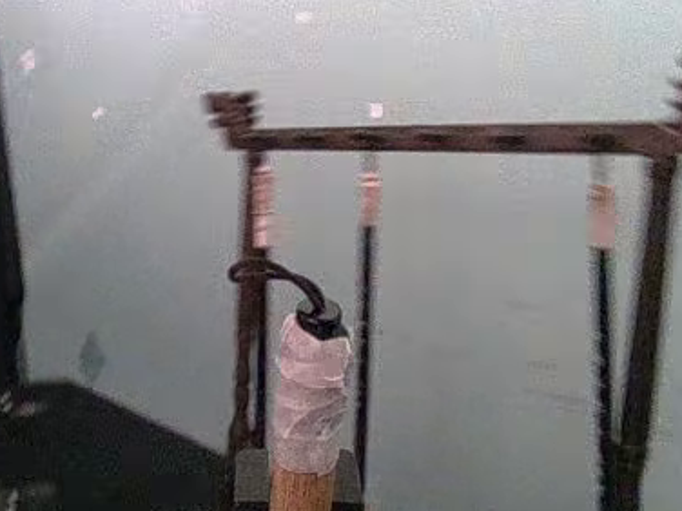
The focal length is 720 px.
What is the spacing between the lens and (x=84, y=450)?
76.0 centimetres

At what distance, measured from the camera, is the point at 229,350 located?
741mm

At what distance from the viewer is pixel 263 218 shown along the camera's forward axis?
44.4 centimetres

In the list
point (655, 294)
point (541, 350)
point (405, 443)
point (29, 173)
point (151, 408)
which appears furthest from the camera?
point (29, 173)

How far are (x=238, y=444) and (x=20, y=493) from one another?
0.14 meters

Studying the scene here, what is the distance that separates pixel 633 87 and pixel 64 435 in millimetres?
678

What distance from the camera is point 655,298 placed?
305mm

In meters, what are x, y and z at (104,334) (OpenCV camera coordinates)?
(-0.310, 0.104, 0.910)

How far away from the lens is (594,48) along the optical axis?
469mm

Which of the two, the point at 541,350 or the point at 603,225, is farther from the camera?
the point at 541,350

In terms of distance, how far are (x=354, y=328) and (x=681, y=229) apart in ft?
0.90

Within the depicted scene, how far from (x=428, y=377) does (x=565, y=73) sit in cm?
25.1

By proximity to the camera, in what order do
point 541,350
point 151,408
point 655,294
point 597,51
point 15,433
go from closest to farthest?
point 655,294 < point 597,51 < point 541,350 < point 15,433 < point 151,408

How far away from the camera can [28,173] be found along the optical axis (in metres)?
1.00

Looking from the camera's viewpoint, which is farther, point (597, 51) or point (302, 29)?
point (302, 29)

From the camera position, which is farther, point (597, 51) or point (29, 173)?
point (29, 173)

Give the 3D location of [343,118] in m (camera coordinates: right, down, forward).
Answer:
(0.001, -0.116, 0.607)

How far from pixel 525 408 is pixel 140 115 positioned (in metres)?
0.52

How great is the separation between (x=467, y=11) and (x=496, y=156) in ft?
0.35

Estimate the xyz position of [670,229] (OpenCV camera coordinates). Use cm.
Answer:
(13.2, -1.1, 30.3)

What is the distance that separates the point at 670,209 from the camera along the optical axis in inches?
11.84

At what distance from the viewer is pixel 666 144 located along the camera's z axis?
29.5 cm

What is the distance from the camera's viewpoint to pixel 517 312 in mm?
526
